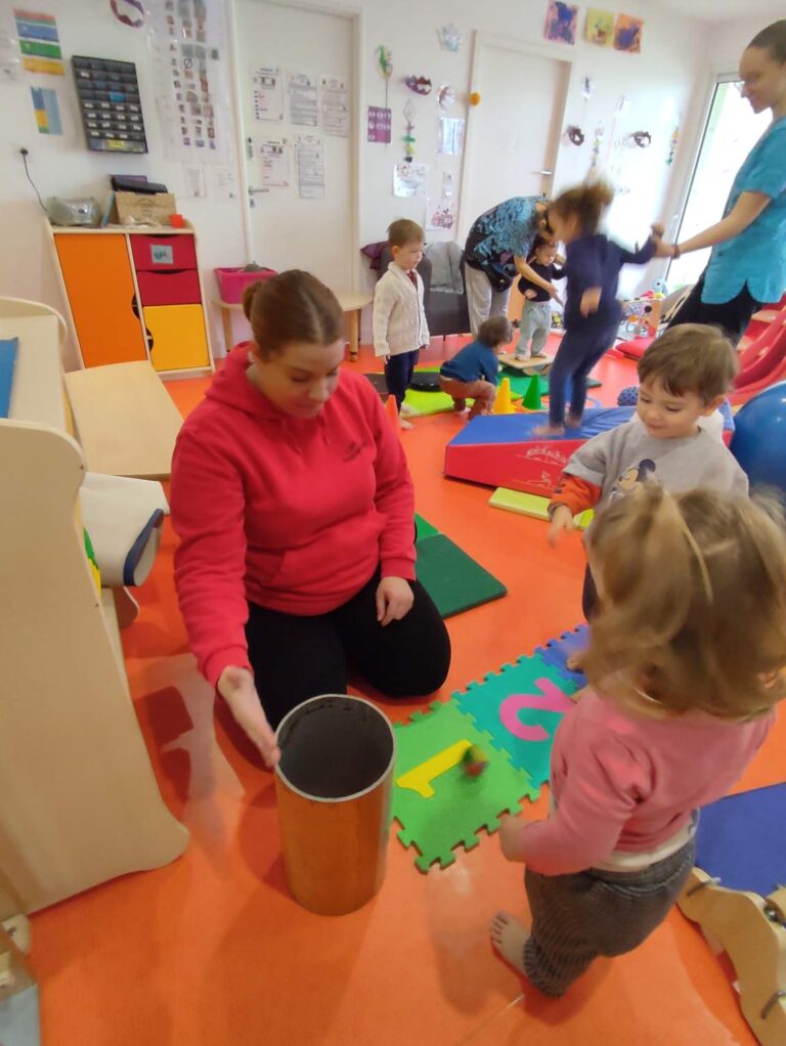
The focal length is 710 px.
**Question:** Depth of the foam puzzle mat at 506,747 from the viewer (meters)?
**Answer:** It's roughly 1.379 meters from the lens.

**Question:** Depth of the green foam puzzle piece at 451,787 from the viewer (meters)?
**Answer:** It's roughly 1.298 meters from the lens.

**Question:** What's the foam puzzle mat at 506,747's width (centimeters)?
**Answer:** Somewhere near 26.4 centimeters.

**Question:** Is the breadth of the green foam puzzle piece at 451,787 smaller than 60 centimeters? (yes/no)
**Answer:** yes

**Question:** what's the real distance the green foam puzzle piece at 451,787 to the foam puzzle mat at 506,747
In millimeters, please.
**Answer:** The distance is about 147 millimeters.

